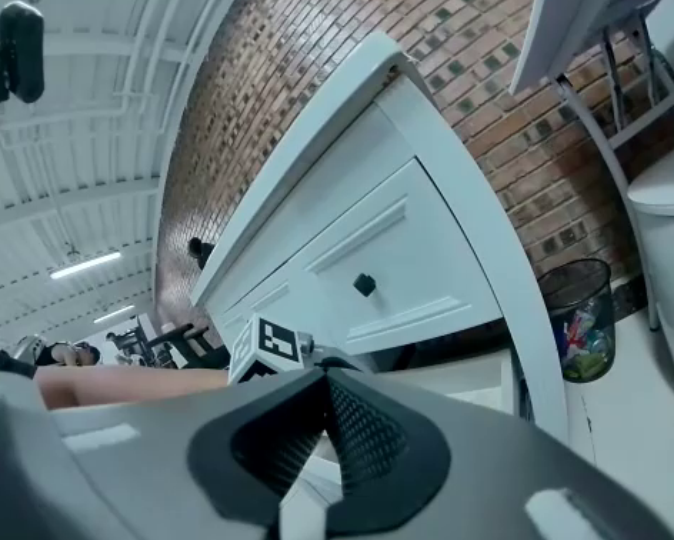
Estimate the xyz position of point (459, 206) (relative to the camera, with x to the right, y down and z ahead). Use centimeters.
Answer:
(13.5, -6.9, 21.5)

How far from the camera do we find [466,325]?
9.90 inches

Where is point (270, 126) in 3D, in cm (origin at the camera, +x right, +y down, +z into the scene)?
(-31.7, -69.7, 89.8)

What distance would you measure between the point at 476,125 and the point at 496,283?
56.3 cm

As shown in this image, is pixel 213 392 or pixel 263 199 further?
pixel 263 199

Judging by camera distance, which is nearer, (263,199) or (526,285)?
(526,285)

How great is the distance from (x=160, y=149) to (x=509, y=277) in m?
3.09

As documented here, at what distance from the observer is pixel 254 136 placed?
0.97 m

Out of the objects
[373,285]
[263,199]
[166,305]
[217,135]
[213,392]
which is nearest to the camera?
[213,392]

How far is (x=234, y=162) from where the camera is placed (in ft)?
3.71

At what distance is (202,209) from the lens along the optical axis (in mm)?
1553

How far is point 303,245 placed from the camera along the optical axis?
1.245 ft

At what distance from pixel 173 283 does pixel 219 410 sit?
3.80 metres

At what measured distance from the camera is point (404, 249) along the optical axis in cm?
27.3

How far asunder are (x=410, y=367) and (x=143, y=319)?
5009 millimetres

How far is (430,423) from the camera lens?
5.4cm

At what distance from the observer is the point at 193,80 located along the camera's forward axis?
1.16m
